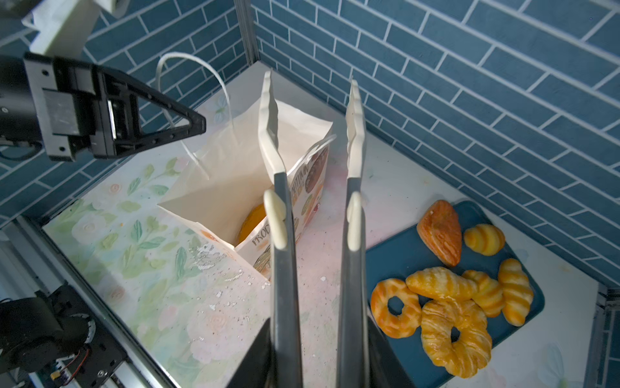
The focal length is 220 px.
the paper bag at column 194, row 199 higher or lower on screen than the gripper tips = higher
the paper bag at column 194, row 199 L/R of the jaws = left
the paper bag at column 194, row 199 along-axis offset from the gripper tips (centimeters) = 21.7
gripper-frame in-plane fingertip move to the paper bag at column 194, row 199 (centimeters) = left 16.7, down 4.8
